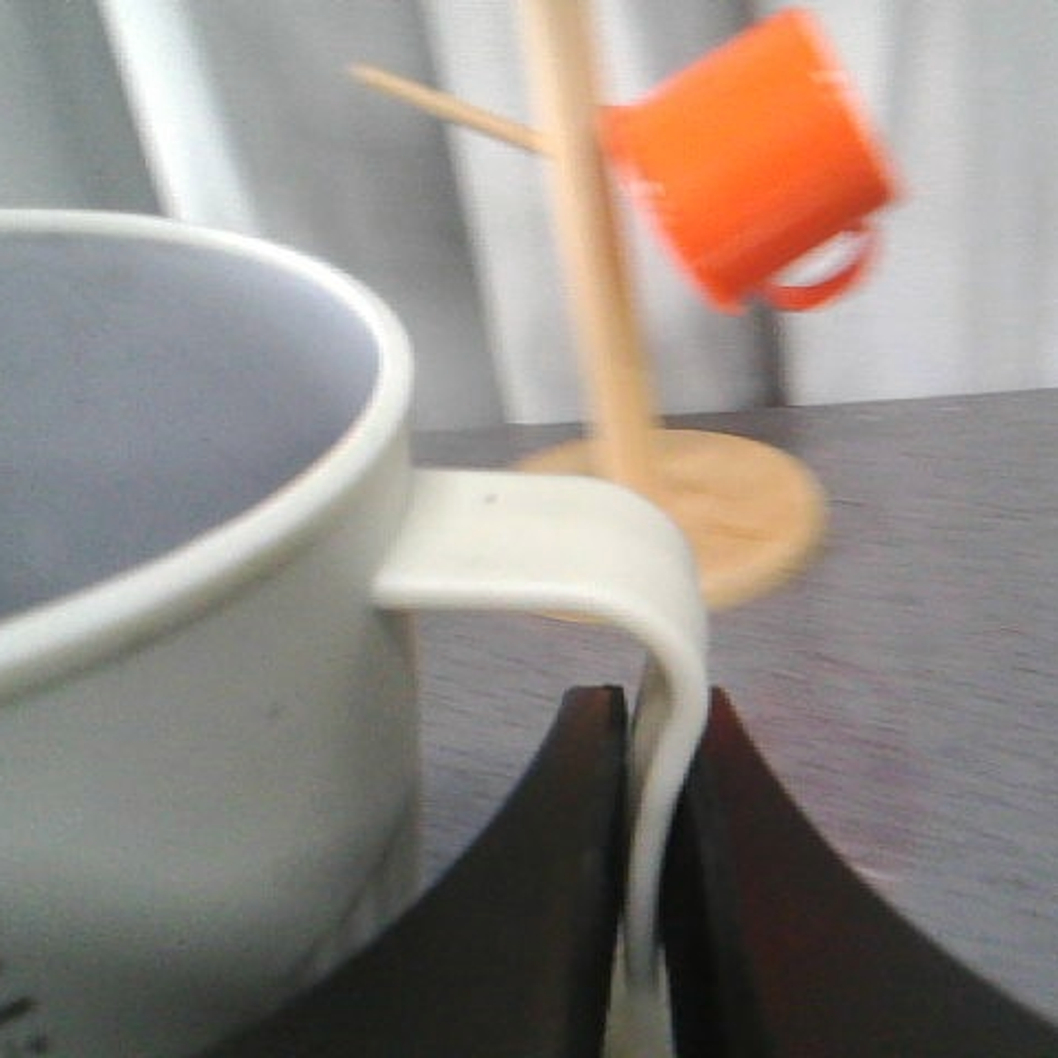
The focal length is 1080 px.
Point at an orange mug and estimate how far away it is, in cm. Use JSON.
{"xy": [752, 159], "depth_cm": 31.5}
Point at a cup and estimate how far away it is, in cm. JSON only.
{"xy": [199, 673], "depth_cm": 6.6}
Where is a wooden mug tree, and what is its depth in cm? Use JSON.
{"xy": [748, 505], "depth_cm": 39.2}
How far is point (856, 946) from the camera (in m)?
0.065
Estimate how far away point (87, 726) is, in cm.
6.2
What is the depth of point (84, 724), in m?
0.062
